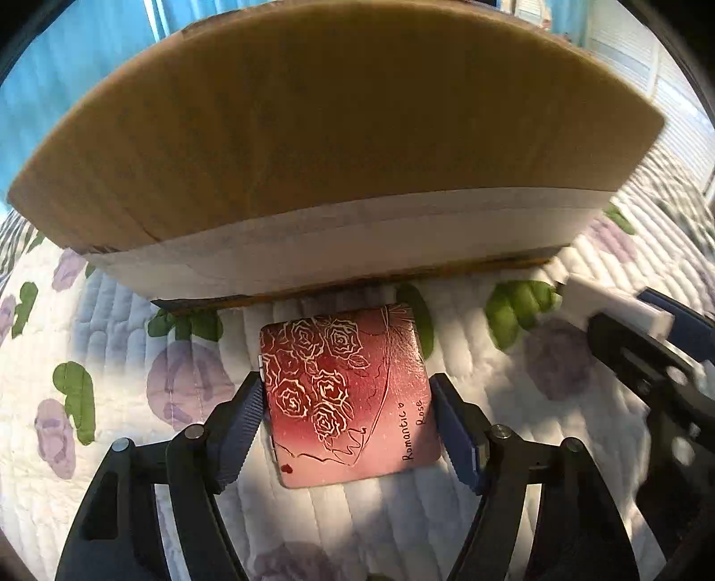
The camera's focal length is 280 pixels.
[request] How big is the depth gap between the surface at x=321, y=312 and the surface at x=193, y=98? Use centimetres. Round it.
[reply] Just about 9 cm.
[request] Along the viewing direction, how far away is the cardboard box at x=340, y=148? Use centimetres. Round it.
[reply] That's 5 cm.
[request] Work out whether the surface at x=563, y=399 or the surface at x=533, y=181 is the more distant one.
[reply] The surface at x=563, y=399, by depth.
